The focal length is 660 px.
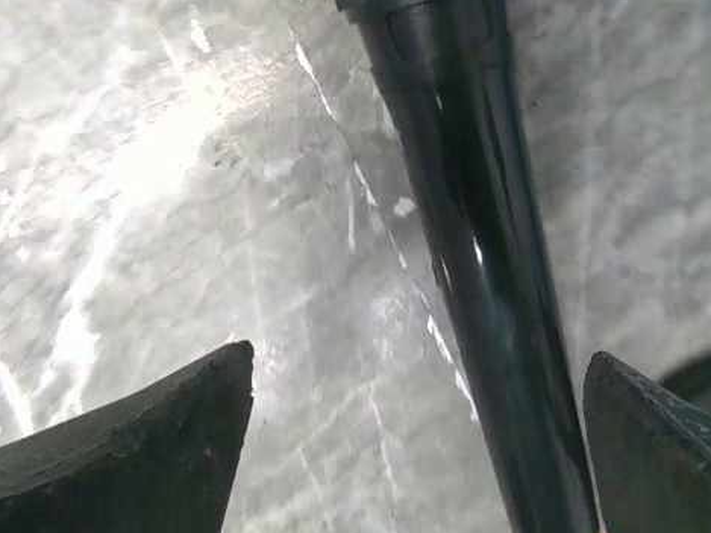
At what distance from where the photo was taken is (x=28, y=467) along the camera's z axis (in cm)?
8.3

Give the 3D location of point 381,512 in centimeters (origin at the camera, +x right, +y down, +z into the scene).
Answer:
(1.1, 9.8, 25.8)

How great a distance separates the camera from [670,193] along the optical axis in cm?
22.0

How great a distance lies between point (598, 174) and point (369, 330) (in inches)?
3.83

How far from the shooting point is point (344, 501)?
0.841 feet

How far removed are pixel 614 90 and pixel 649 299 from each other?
0.254 feet

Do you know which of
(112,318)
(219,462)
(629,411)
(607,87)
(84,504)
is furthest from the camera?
(112,318)

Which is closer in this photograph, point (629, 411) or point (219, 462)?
point (629, 411)

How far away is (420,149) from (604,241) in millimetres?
84

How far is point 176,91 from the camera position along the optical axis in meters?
0.214

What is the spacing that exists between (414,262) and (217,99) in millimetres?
83

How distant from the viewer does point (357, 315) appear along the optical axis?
23.4 cm

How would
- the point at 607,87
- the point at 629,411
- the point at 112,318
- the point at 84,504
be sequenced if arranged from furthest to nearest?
1. the point at 112,318
2. the point at 607,87
3. the point at 629,411
4. the point at 84,504

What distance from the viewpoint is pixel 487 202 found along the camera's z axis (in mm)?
185

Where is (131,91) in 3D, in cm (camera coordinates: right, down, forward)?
(-6.8, -5.4, 21.4)

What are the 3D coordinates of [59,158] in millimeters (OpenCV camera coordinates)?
(-92, -34, 221)

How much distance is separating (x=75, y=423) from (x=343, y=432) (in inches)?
6.02

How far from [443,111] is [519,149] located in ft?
0.083

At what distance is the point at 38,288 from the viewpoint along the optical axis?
23.3cm

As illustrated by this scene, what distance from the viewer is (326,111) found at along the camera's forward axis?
0.705 feet

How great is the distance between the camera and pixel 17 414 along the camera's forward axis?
0.247 m

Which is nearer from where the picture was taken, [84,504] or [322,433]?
[84,504]

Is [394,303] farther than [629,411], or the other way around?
[394,303]
